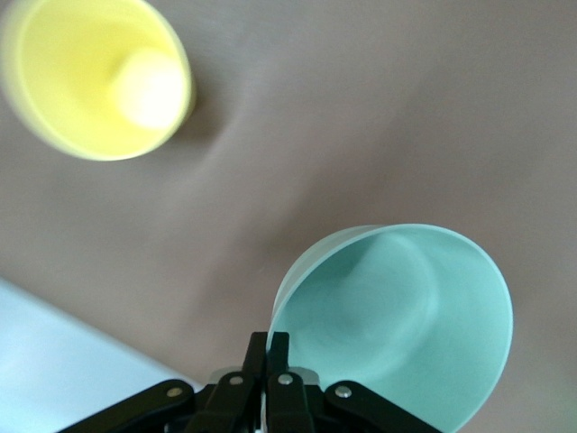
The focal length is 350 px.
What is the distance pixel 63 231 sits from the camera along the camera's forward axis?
0.25m

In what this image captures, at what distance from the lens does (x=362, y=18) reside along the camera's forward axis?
0.22 meters

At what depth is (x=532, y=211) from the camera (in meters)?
0.27

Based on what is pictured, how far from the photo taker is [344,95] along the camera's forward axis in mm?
238

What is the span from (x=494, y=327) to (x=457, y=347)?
23 millimetres

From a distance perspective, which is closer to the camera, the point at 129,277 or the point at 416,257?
the point at 416,257

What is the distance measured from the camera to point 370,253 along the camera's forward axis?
19.2cm

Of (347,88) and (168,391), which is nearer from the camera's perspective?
(168,391)

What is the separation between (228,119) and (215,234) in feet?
0.27

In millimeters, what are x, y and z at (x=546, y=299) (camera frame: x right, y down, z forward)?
(216, 66, 293)

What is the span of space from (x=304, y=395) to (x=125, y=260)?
0.647 ft

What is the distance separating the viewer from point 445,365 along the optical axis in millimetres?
178

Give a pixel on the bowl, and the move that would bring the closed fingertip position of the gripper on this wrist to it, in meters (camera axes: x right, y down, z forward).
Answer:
[406, 316], offset (0.075, -0.008, 0.032)

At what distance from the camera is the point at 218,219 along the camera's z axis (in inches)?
10.08

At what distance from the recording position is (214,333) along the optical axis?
28.0 cm

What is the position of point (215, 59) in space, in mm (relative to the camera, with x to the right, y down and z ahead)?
(-49, -103, 223)

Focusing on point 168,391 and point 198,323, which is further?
point 198,323

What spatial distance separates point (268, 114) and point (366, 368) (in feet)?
0.56
